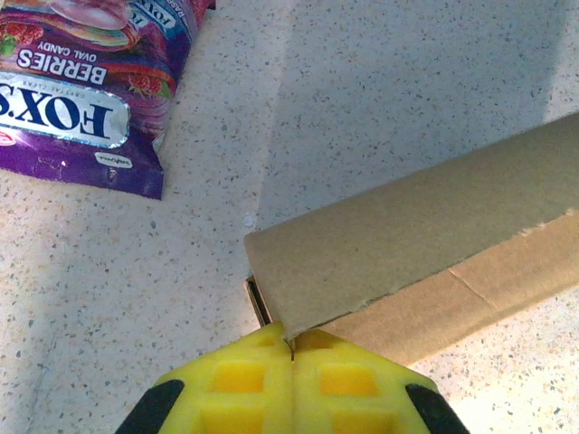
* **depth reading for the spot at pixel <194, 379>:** 2.5 inches
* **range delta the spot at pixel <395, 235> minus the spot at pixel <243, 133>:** -6.0 inches
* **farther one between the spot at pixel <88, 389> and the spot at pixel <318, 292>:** the spot at pixel <88, 389>
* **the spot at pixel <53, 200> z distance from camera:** 9.3 inches
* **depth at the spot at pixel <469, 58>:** 11.4 inches
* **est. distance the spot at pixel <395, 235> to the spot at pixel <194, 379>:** 2.7 inches
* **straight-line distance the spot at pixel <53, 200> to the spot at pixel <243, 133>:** 5.4 inches
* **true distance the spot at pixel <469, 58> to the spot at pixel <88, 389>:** 14.5 inches
